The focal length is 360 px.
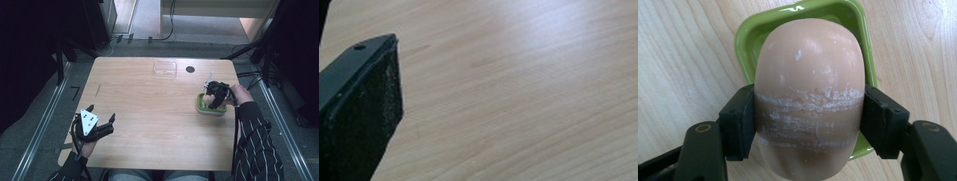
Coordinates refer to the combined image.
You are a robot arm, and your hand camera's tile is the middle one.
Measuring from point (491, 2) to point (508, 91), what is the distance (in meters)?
0.139

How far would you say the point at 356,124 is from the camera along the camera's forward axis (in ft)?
0.262

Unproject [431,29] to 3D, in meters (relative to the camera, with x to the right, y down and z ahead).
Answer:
(-0.050, -0.067, 0.396)

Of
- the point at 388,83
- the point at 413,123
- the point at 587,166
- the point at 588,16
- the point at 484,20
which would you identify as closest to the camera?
the point at 388,83

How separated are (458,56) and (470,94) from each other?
55 millimetres

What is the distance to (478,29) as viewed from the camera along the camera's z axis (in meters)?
0.372

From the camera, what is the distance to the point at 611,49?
297 millimetres

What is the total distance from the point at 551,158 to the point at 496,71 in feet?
0.334

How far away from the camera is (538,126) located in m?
0.269

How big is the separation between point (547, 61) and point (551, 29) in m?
0.043

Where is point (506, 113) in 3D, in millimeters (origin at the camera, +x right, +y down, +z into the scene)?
(23, 17, 286)

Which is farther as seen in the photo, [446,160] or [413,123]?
[413,123]

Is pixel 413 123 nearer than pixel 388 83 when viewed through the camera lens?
No

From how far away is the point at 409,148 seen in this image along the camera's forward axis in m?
0.292

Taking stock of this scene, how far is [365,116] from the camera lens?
0.274 ft

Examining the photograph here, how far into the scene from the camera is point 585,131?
254 millimetres

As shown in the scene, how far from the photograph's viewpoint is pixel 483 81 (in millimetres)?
318

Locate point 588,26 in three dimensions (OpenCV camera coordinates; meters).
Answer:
(0.102, -0.059, 0.325)

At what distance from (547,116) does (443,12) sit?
0.653ft

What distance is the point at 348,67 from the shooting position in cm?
8.5

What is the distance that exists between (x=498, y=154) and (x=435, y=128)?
62 mm

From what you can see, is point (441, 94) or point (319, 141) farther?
point (441, 94)

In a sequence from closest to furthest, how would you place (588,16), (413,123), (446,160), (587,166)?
(587,166) → (446,160) → (413,123) → (588,16)
